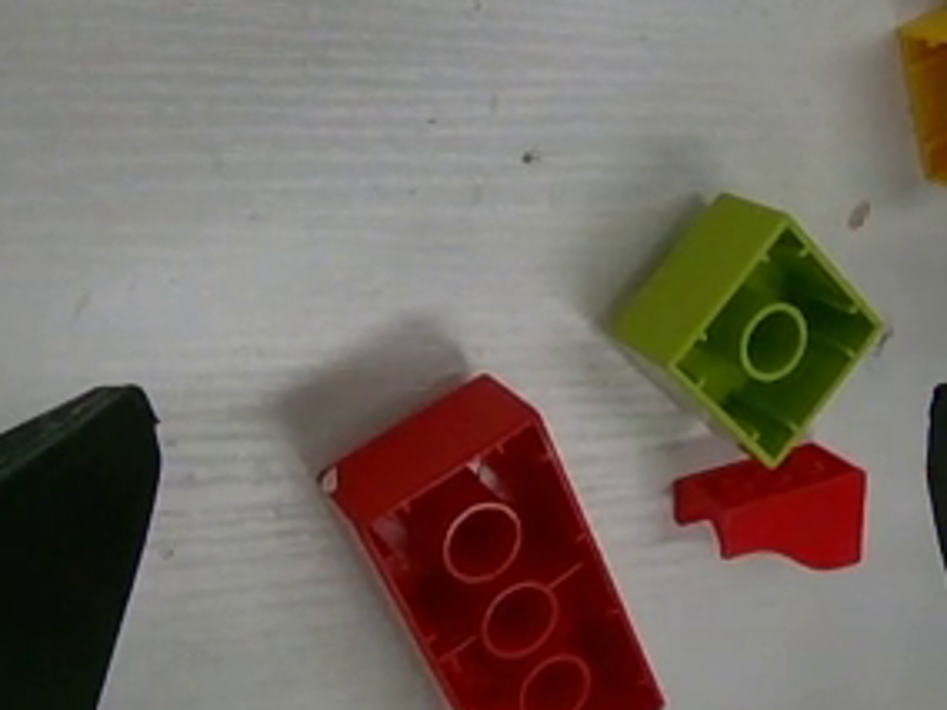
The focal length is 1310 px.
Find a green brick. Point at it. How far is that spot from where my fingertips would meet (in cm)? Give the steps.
Where the fingertips would meet: at (531, 414), depth ≈ 14.9 cm
Green brick: at (748, 318), depth ≈ 20.9 cm
Ahead = object depth − fingertip depth = 20.9 − 14.9 = 6.0 cm
Right of the fingertips ≈ 3.2 cm
Down from the fingertips ≈ -0.9 cm
Straight-line distance = √(ahead² + right² + down²) = √(6.0² + 3.2² + (-0.9)²) = 6.9 cm
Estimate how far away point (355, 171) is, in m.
0.19
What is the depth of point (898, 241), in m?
0.25
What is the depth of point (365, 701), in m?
0.22
